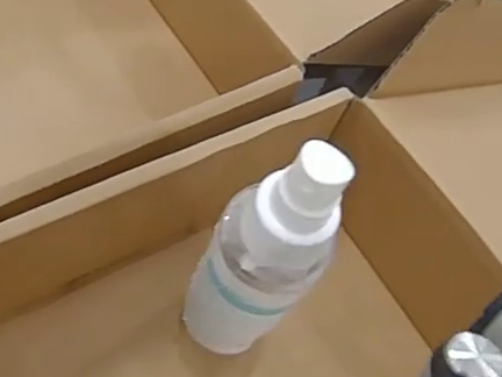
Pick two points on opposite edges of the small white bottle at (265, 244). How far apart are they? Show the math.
True size ≈ 3.7 cm
Edge pixels: (221, 216), (317, 277)
Size in pixels = √((317 - 221)² + (277 - 216)²) = 114 px
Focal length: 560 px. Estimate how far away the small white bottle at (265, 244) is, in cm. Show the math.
Distance from the camera = focal length × true size / size in pixels = 560 × 3.7 / 114 = 18.2 cm
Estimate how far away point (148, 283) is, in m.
0.271
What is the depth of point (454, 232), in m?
0.236
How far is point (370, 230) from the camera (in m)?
0.281
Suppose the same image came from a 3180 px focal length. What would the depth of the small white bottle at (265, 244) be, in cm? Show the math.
Distance from the camera = focal length × true size / size in pixels = 3180 × 3.7 / 114 = 103.2 cm
